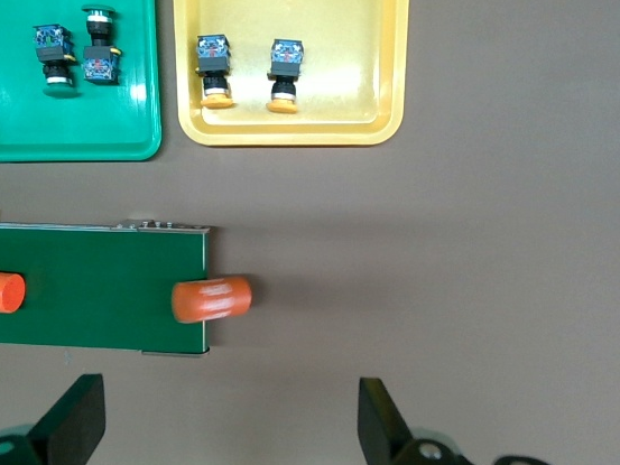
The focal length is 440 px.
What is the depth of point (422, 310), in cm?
57.8
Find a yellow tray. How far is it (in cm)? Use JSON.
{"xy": [344, 9], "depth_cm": 51.1}
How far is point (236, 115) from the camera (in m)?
0.541
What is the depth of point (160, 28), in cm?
52.5
